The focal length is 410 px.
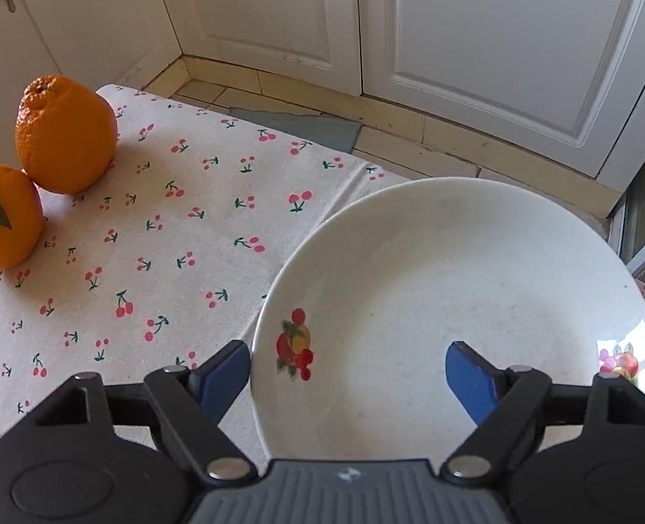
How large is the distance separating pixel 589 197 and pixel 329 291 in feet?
2.874

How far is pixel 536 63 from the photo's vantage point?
2.021ft

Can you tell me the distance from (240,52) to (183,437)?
3.720 feet

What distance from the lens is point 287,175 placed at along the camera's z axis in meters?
0.257

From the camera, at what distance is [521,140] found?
0.784 m

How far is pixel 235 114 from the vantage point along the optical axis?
1094 mm

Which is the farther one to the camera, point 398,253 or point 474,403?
point 398,253

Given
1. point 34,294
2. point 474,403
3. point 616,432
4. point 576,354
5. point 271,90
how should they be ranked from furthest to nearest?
point 271,90, point 34,294, point 576,354, point 474,403, point 616,432

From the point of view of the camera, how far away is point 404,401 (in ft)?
0.548

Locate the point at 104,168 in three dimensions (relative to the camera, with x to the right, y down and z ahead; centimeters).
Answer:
(-16.6, -6.9, 27.3)

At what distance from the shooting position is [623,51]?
0.482m

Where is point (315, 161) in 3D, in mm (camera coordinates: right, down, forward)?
(-5, -65, 260)

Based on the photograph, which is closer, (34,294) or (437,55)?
(34,294)

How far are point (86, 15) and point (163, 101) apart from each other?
0.813 metres

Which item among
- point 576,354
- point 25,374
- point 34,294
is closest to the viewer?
point 576,354

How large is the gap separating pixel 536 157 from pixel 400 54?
1.224ft

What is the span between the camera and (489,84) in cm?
71.7

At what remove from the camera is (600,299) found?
0.156m

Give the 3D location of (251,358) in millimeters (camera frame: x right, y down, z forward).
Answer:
(-27, 37, 152)

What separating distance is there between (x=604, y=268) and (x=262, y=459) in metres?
0.182

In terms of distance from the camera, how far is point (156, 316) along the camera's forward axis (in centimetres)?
21.7

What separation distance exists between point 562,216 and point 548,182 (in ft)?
2.600

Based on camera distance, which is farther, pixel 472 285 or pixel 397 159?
pixel 397 159
